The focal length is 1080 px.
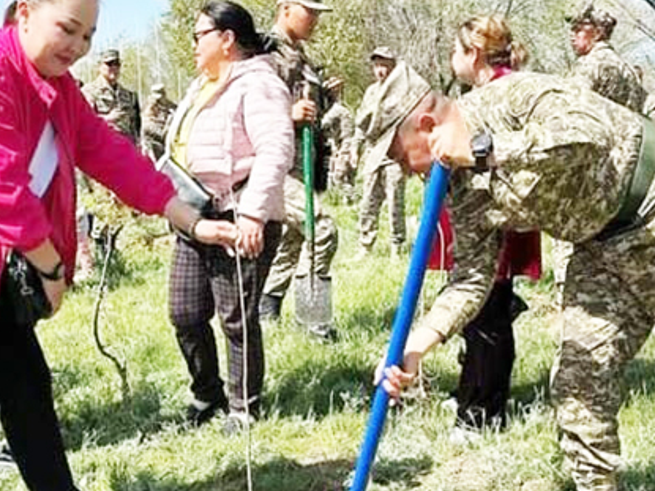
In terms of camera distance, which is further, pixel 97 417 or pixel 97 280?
pixel 97 280

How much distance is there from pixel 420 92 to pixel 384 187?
7677 mm

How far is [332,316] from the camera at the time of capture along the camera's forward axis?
6.80m

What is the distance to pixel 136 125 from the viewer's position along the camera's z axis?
12.3m

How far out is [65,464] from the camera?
3.60 meters

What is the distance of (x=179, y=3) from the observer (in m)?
16.9

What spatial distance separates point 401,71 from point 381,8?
1849cm

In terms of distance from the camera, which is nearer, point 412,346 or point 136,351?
point 412,346

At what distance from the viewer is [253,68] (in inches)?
184

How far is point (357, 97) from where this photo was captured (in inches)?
773

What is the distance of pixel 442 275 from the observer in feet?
21.2

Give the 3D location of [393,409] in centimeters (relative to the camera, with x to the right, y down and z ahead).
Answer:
(31, 78, 508)

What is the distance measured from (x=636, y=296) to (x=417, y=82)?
1.03m

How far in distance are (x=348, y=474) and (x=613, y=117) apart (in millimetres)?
1932

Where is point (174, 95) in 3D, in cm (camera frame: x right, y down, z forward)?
(-303, -297, 2140)

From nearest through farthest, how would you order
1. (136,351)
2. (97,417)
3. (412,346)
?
(412,346)
(97,417)
(136,351)

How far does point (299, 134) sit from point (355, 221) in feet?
21.6

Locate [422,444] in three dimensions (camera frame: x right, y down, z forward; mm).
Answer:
(407, 854, 4601)

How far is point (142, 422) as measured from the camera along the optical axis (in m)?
5.19

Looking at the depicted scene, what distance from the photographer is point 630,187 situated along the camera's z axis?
3.15 metres

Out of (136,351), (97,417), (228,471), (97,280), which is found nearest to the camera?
(228,471)

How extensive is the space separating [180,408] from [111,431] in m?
0.39

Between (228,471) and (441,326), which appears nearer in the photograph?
(441,326)
